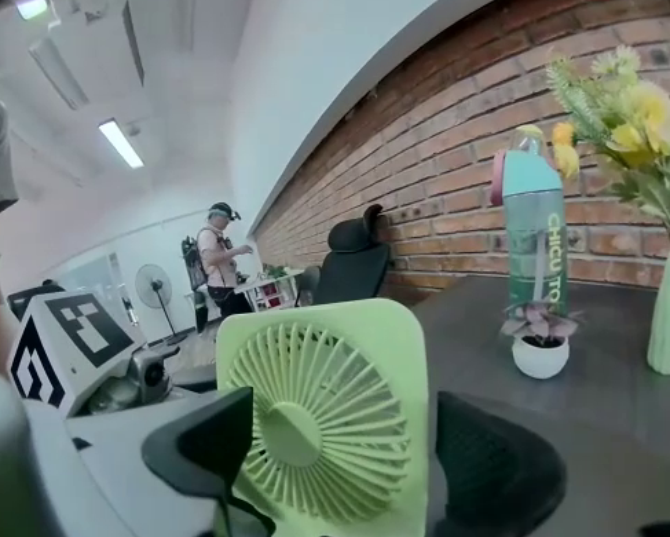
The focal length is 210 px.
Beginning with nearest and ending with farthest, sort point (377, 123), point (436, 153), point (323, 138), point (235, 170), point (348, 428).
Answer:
point (348, 428), point (436, 153), point (377, 123), point (323, 138), point (235, 170)

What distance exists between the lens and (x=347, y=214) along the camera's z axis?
1.035 metres

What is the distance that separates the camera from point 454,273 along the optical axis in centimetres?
59.9

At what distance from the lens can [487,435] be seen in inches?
1.55

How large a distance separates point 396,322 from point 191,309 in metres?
4.336

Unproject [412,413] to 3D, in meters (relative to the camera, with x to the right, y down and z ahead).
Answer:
(0.029, 0.053, 0.063)

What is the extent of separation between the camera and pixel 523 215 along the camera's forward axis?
0.620ft

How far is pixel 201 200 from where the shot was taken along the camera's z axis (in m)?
3.607

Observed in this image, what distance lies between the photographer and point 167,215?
325.1cm

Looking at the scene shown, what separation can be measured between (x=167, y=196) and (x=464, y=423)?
4742 millimetres

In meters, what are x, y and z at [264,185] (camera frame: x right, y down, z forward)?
(-0.600, -0.722, 1.708)

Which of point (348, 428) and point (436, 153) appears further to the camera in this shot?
point (436, 153)

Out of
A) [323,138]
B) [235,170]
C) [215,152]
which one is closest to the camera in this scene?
[323,138]

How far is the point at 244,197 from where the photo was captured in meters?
2.845

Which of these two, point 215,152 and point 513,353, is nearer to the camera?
point 513,353

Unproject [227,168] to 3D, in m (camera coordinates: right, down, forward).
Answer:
(-2.168, -2.064, 3.838)

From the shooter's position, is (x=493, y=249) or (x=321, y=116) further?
(x=321, y=116)

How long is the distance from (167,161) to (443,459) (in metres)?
5.009

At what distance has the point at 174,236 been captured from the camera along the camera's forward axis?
10.890ft

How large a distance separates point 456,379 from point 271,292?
171.1 cm

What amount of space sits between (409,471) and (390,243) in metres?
0.819

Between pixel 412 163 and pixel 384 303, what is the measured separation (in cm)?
69.9

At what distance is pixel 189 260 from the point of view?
160.6 cm
